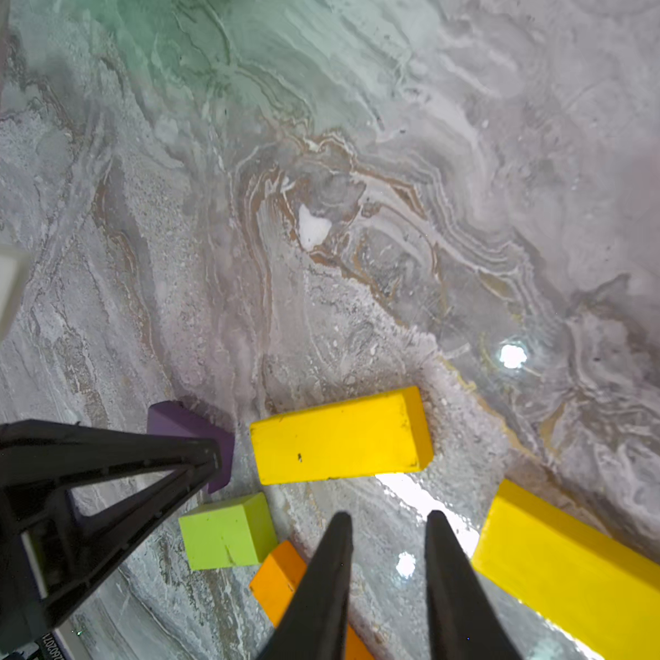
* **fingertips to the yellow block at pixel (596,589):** 7.7 centimetres
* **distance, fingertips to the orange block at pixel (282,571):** 12.3 centimetres
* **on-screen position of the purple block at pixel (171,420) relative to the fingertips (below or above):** above
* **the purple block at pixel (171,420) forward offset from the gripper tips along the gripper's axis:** 10.9 centimetres
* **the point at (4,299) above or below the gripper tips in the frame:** above
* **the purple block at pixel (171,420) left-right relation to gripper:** left
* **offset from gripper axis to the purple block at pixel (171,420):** left: 12.7 centimetres, down: 6.0 centimetres
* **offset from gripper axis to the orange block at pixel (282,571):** left: 5.2 centimetres, down: 9.9 centimetres
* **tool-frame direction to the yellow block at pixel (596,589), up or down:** down
